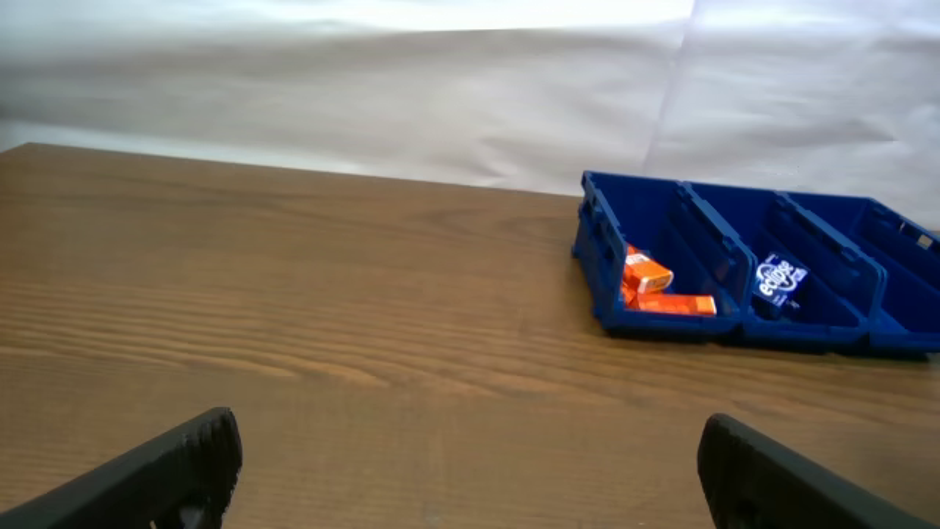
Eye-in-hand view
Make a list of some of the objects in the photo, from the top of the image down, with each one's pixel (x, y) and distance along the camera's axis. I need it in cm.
blue plastic bin: [663, 218]; 47.5 cm
orange box: [641, 274]; 40.5 cm
blue plastic bin: [843, 288]; 37.4 cm
orange box: [663, 303]; 37.6 cm
blue plastic bin: [906, 319]; 41.8 cm

